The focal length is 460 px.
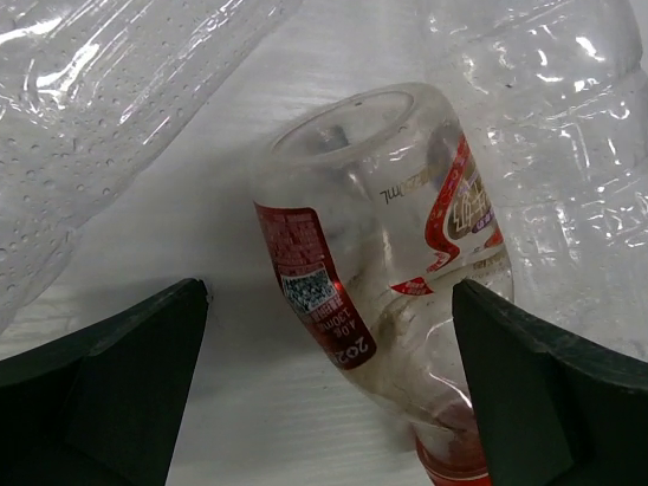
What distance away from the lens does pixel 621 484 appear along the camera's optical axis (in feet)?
0.20

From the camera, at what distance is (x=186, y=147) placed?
0.485 ft

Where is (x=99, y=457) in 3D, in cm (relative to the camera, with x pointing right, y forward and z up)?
(-4.3, 9.1, -4.1)

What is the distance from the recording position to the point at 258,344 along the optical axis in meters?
0.17

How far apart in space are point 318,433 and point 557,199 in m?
0.14

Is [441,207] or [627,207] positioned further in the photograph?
[627,207]

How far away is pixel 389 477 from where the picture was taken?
19.3 centimetres

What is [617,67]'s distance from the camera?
0.653ft

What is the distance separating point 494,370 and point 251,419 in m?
0.10

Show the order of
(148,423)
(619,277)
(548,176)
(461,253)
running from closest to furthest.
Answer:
(148,423) → (461,253) → (548,176) → (619,277)

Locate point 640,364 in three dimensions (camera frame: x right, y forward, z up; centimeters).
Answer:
(5.6, 7.9, -2.2)

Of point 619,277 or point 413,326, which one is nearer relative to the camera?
point 413,326

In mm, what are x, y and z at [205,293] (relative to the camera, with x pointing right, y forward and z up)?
(-39, 155, -17)

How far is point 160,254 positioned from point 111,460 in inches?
2.74

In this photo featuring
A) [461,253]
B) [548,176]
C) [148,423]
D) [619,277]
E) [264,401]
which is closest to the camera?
[148,423]

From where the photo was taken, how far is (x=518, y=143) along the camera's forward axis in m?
0.18

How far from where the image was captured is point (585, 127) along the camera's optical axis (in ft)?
0.64

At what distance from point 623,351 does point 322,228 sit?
0.19 metres

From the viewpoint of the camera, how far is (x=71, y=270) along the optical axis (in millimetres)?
143

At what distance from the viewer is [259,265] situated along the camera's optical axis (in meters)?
0.16

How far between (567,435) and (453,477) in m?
0.10
